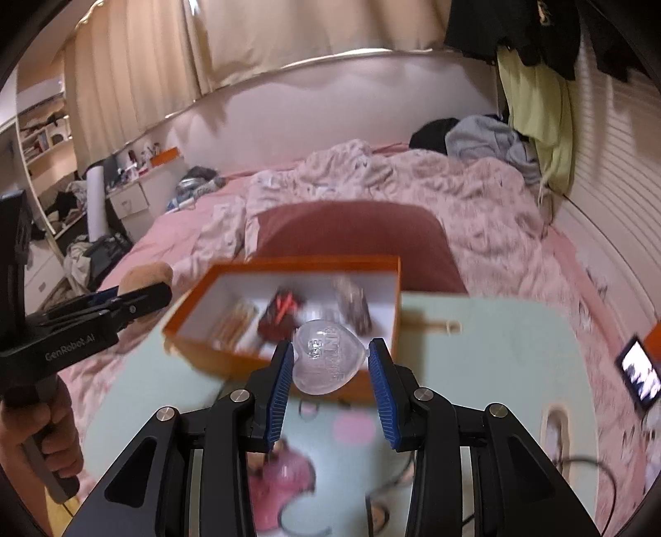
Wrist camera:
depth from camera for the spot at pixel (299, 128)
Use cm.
112.6
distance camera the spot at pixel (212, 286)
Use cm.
31.2
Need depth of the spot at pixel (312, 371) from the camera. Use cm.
12.2
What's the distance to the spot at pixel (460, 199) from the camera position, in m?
0.539
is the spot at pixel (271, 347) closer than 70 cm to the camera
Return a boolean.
True
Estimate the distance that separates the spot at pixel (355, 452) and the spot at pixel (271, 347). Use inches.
5.7
